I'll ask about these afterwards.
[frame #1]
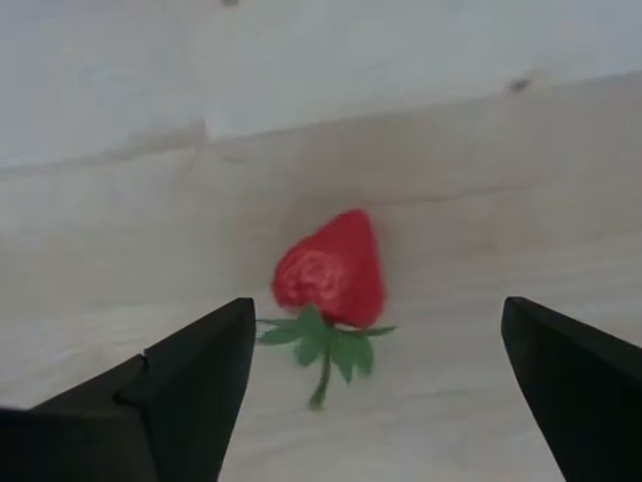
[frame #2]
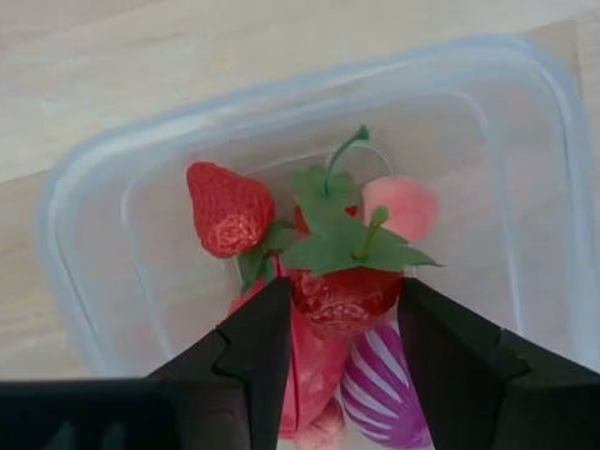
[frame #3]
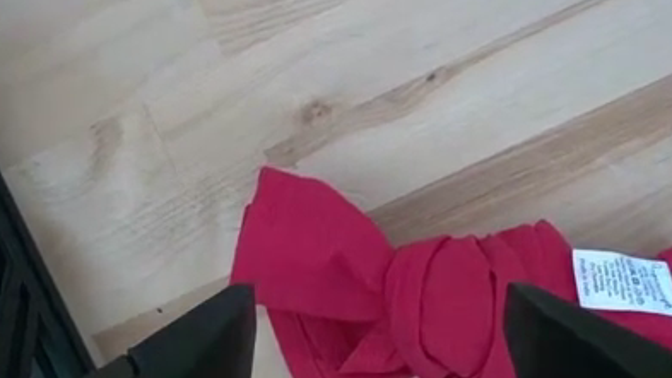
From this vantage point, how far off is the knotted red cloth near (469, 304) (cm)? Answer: about 21.8 centimeters
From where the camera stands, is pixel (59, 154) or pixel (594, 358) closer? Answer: pixel (594, 358)
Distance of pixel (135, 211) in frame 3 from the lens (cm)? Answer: about 27.4 centimeters
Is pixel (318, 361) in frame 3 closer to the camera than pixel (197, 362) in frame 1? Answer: no
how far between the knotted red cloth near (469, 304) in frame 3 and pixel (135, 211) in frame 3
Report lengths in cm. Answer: about 16.6 centimeters
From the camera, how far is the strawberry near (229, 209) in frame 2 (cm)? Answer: about 14.2 centimeters
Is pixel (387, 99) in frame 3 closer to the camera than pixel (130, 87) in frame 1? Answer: no
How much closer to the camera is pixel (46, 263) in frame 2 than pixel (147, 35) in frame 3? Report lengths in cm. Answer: 9.3 centimeters
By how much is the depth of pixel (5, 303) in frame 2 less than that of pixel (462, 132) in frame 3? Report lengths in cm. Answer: 8.1 centimeters
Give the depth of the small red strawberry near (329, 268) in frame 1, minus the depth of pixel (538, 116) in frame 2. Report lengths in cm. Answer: -5.8 centimeters
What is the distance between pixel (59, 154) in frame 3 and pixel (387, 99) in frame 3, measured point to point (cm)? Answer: about 16.4 centimeters
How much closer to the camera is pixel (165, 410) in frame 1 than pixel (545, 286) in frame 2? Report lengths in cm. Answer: 12.5 centimeters
